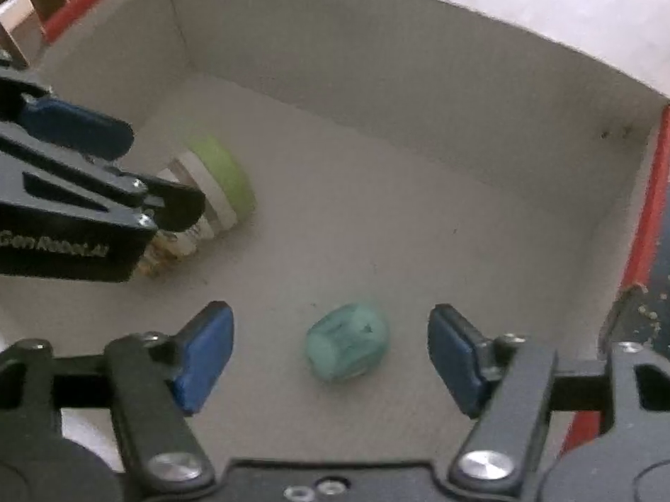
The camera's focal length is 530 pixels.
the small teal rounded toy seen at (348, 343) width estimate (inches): 1.6
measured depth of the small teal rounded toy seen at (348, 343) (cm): 22.5
